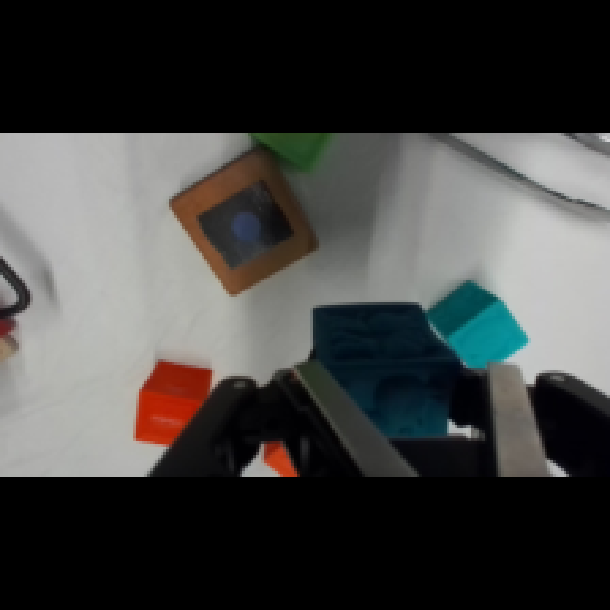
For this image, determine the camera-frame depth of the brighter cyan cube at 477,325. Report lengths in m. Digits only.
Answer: 0.29
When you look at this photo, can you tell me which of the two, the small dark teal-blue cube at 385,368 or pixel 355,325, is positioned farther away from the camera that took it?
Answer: pixel 355,325
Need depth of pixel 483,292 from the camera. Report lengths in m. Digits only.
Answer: 0.30
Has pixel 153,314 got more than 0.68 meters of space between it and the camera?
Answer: no
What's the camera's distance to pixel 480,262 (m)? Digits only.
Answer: 0.32
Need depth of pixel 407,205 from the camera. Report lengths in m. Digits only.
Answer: 0.30
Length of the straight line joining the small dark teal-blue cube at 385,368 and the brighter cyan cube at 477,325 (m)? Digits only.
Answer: 0.20
